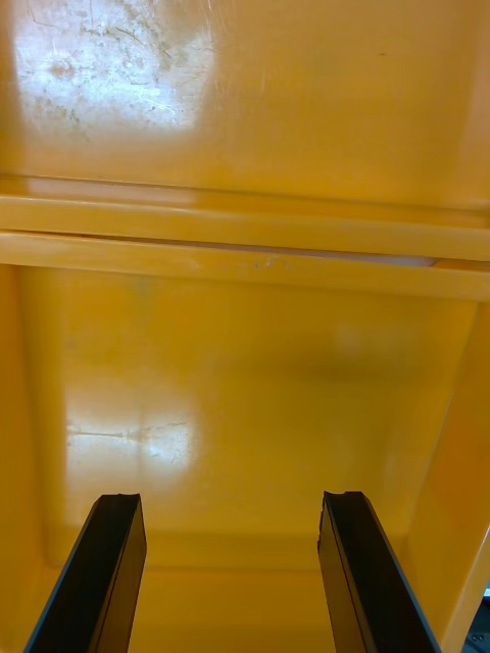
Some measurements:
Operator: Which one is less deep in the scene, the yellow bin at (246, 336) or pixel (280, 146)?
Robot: pixel (280, 146)
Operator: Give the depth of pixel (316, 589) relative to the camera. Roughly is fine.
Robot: approximately 34 cm
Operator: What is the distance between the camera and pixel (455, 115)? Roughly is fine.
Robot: approximately 23 cm
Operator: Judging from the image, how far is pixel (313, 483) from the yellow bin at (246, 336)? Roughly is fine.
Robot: approximately 14 cm
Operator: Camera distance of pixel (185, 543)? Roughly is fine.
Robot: approximately 33 cm
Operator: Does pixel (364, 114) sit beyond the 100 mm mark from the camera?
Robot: yes
